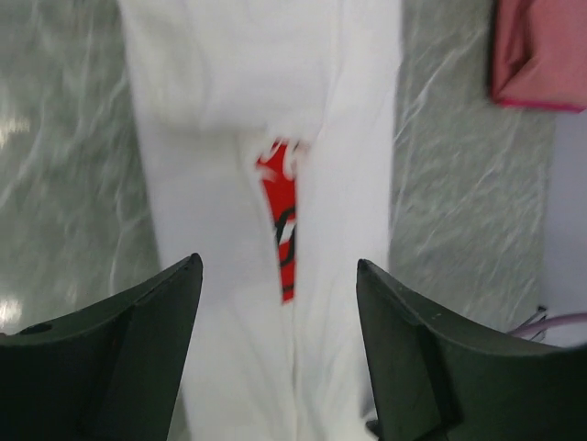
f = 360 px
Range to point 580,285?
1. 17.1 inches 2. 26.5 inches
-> 2. 26.5 inches
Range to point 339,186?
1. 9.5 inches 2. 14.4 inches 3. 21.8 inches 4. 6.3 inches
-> 2. 14.4 inches
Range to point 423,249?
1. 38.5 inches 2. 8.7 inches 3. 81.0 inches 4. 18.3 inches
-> 4. 18.3 inches
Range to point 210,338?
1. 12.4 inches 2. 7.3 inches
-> 1. 12.4 inches
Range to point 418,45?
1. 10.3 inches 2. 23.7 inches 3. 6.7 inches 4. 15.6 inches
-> 4. 15.6 inches
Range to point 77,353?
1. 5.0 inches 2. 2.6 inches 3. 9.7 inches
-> 2. 2.6 inches
